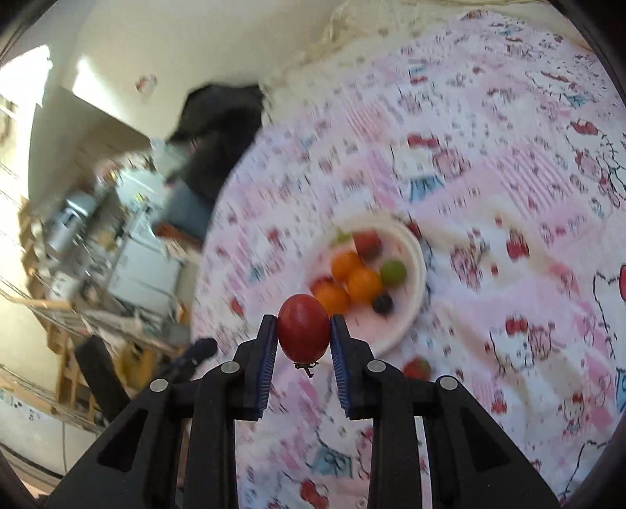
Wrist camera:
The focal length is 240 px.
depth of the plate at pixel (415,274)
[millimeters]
245 mm
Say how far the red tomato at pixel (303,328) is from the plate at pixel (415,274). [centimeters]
18 cm
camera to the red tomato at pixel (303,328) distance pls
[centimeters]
11 cm
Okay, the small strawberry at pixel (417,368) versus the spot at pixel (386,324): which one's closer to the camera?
The small strawberry at pixel (417,368)
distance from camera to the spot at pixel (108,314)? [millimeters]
1139 mm
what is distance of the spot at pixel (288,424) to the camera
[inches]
10 in
